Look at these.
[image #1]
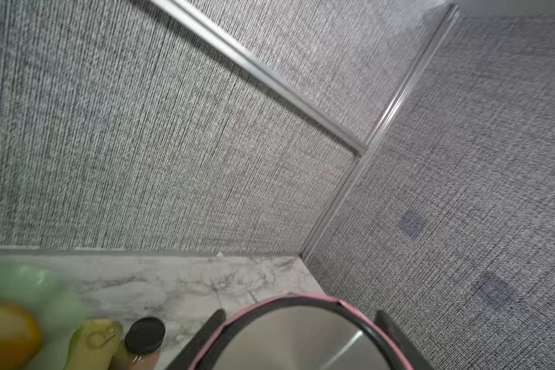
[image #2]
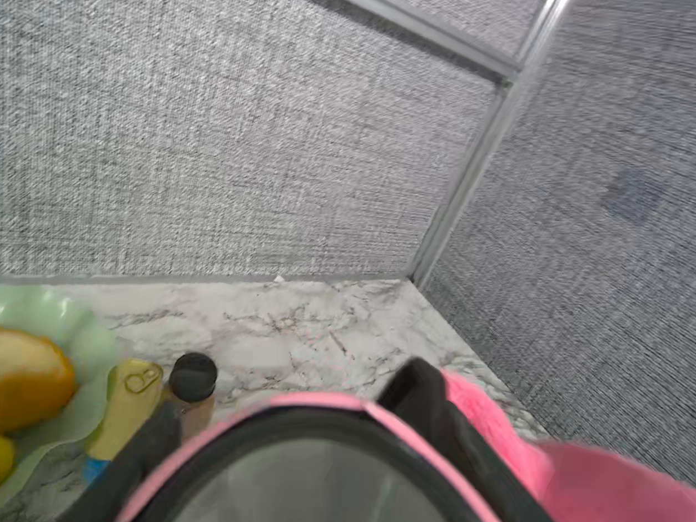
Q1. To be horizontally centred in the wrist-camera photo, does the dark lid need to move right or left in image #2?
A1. Right.

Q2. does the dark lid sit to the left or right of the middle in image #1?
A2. Left.

